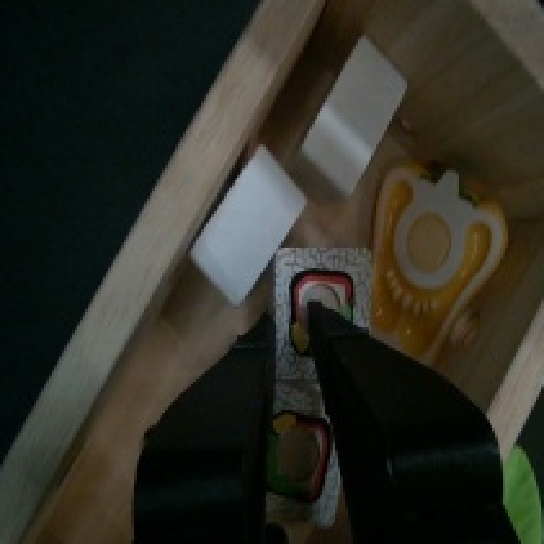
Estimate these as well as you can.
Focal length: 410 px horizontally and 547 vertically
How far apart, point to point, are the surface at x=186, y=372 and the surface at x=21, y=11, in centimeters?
11.9 centimetres
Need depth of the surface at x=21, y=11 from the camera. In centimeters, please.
15.0 centimetres
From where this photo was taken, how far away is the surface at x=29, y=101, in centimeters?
15.3 centimetres
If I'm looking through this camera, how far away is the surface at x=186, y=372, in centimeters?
16.5 centimetres
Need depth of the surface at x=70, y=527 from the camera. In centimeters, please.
16.8 centimetres
